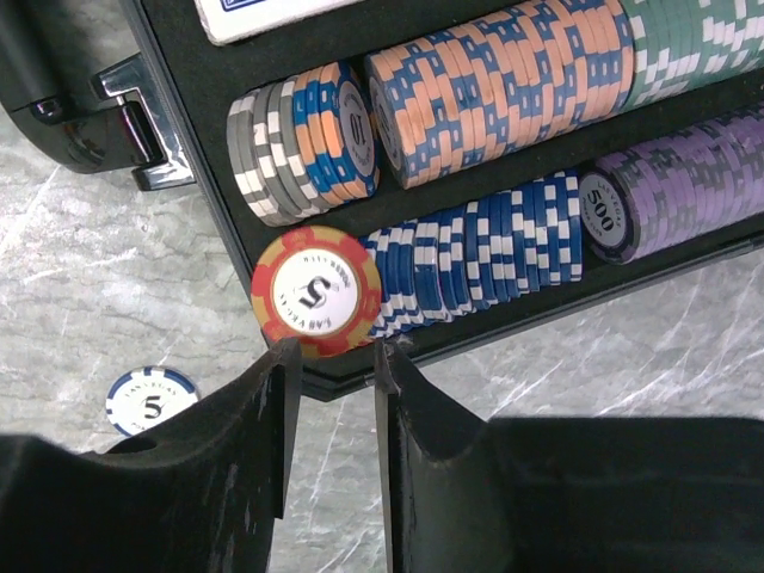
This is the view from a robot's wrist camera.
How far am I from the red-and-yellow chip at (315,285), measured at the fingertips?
Approximately 2.0 cm
